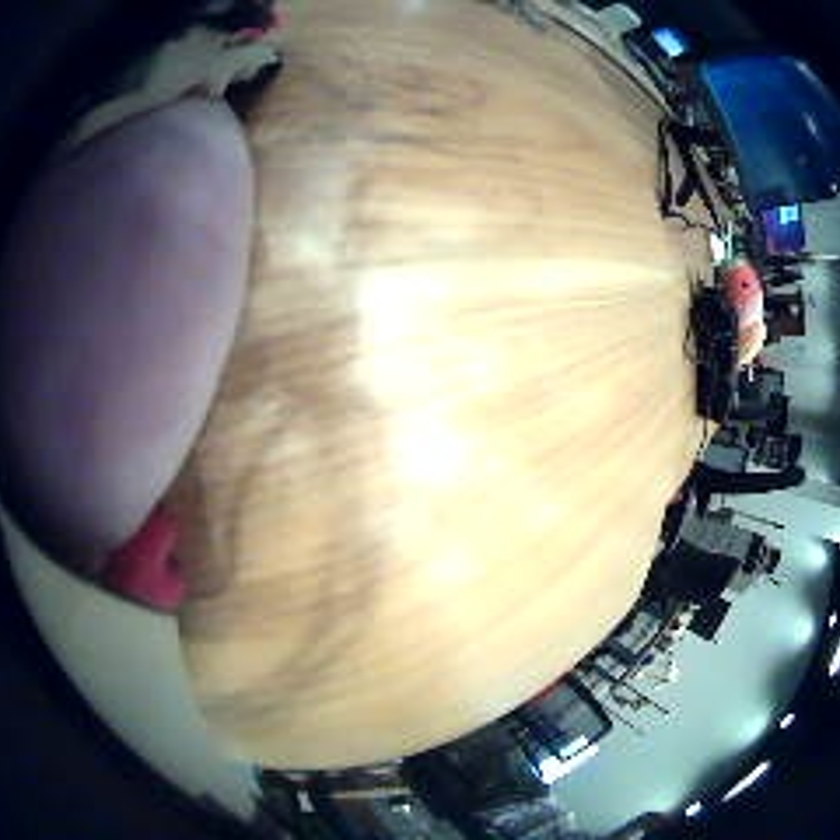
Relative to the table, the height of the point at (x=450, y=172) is 0 millimetres.
